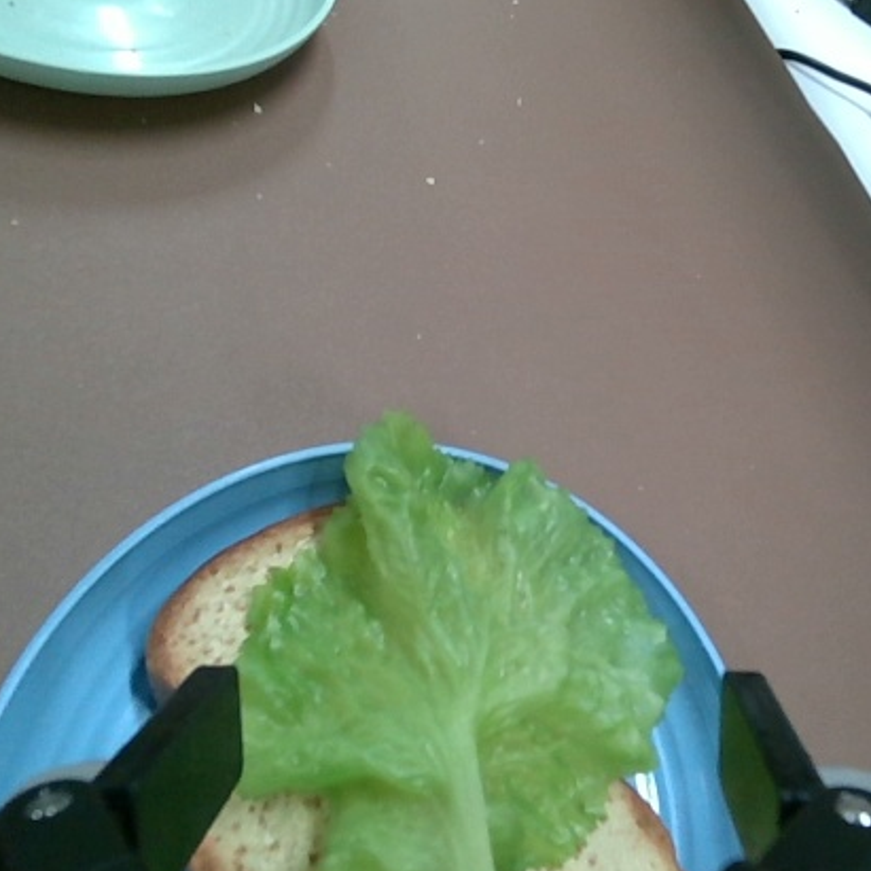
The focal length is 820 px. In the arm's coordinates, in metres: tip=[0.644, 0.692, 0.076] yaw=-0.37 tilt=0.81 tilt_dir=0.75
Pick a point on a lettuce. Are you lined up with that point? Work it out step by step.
Lettuce: at (458, 664)
Where the gripper would land if lowered vertically: (443, 719)
Error right in the picture ~ 0.003 m
Error up in the picture ~ 0.013 m
Picture right, in the arm's axes = (cos(yaw), sin(yaw)) = (cos(-0.37), sin(-0.37)) = (0.932, -0.362)
Picture up, in the arm's axes = (-sin(yaw), cos(yaw)) = (0.362, 0.932)
Move = error right * picture right + error up * picture up = 0.003 * (0.932, -0.362) + 0.013 * (0.362, 0.932) = (0.008, 0.011) m
New position = tip + move = (0.644, 0.692) + (0.008, 0.011) = (0.652, 0.703) m
Length of the move = sqrt(0.008**2 + 0.011**2) = 0.014 m
Lined up (within 0.02 m)? 0.014 < 0.02, so yes
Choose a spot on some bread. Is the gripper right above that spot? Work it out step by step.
Bread: at (261, 848)
Where the gripper would land if lowered vertically: (443, 719)
Error right in the picture ~ -0.033 m
Error up in the picture ~ -0.025 m
Picture right, in the arm's axes = (cos(yaw), sin(yaw)) = (cos(-0.37), sin(-0.37)) = (0.932, -0.362)
Picture up, in the arm's axes = (-sin(yaw), cos(yaw)) = (0.362, 0.932)
Move = error right * picture right + error up * picture up = -0.033 * (0.932, -0.362) + (-0.025) * (0.362, 0.932) = (-0.040, -0.011) m
New position = tip + move = (0.644, 0.692) + (-0.040, -0.011) = (0.604, 0.681) m
Length of the move = sqrt((-0.040)**2 + (-0.011)**2) = 0.041 m
Lined up (within 0.02 m)? 0.041 >= 0.02, so no
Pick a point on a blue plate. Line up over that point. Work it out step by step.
Blue plate: at (73, 700)
Where the gripper would land if lowered vertically: (443, 719)
Error right in the picture ~ -0.077 m
Error up in the picture ~ 0.005 m
Picture right, in the arm's axes = (cos(yaw), sin(yaw)) = (cos(-0.37), sin(-0.37)) = (0.932, -0.362)
Picture up, in the arm's axes = (-sin(yaw), cos(yaw)) = (0.362, 0.932)
Move = error right * picture right + error up * picture up = -0.077 * (0.932, -0.362) + 0.005 * (0.362, 0.932) = (-0.070, 0.033) m
New position = tip + move = (0.644, 0.692) + (-0.070, 0.033) = (0.574, 0.725) m
Length of the move = sqrt((-0.070)**2 + 0.033**2) = 0.077 m
Already lined up (within 0.02 m)? 0.077 >= 0.02, so no
